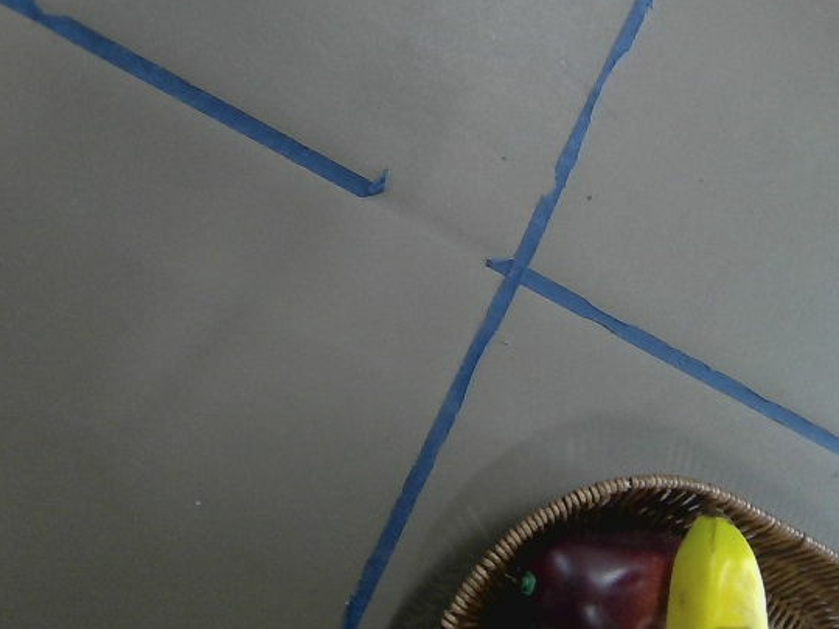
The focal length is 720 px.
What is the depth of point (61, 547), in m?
0.328
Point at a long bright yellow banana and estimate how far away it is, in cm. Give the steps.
Pixel: (717, 583)
Edges: (671, 572), (758, 572)
Apparent size = 758 - 671 = 87 px
Physical size ≈ 3.7 cm
Depth = focal length · physical size / apparent size = 720 · 3.7 / 87 = 30.6 cm
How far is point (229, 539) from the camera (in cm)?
34.7
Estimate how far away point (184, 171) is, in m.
0.349
